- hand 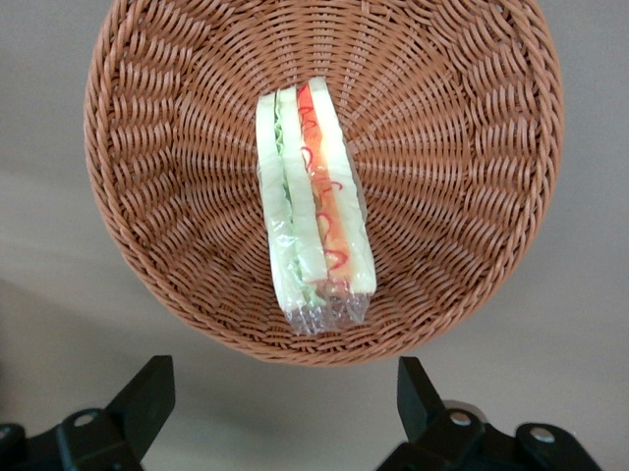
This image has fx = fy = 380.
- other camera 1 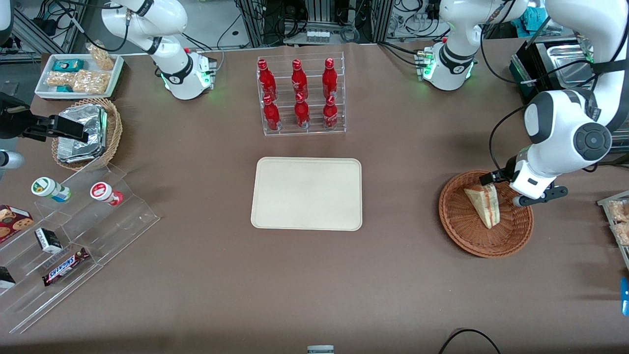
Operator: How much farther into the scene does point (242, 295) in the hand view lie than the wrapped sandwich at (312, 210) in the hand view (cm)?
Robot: Around 10.3 cm.
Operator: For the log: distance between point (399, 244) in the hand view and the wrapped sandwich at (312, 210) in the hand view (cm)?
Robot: Around 11.9 cm.
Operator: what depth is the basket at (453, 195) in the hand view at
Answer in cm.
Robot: Around 27.7 cm.
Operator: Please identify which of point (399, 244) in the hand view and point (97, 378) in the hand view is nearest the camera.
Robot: Point (399, 244) in the hand view.
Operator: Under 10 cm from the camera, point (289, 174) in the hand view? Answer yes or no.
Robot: No.
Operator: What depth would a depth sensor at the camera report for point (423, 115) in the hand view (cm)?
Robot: Around 26.1 cm.
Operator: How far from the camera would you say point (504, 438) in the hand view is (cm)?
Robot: Around 10.3 cm.
